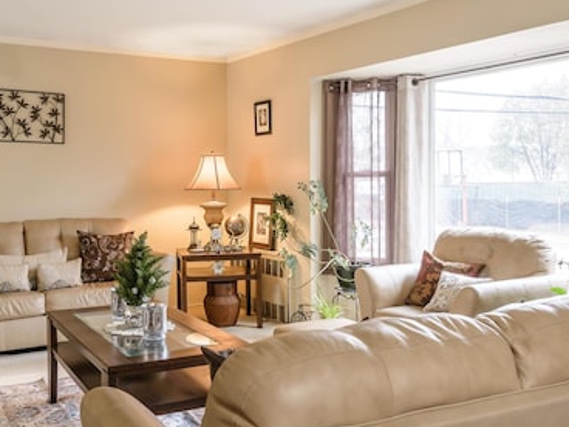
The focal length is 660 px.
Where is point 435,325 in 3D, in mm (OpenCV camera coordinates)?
(314, 234, 1394)

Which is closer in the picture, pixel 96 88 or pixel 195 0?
pixel 195 0

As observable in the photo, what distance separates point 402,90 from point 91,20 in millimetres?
2417

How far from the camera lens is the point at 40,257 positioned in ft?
16.5

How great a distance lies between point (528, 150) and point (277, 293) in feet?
8.03

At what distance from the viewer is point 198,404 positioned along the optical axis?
2723 millimetres

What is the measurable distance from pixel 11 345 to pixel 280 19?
3.07 meters

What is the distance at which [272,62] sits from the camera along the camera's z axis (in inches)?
229

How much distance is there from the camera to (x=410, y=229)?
5.10 m

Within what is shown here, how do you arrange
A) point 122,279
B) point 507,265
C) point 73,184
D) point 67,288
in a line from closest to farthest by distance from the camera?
point 122,279 < point 507,265 < point 67,288 < point 73,184

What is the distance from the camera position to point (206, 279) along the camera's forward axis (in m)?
5.57

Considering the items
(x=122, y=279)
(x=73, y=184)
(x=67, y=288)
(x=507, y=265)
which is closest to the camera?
(x=122, y=279)

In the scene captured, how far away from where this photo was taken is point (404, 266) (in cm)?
430

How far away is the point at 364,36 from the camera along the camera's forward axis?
481 centimetres

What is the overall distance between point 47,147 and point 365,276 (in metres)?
3.10

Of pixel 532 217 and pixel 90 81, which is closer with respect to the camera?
pixel 532 217

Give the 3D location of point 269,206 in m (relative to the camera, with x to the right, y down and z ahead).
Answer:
(-0.13, -0.06, 5.89)

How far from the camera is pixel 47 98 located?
557 cm

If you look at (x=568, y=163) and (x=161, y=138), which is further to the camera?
(x=161, y=138)

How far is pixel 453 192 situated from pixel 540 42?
54.0 inches

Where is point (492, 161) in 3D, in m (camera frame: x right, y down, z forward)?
(1.48, -0.37, 4.75)

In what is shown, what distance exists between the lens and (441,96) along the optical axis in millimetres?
5100

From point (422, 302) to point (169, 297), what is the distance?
2828 millimetres
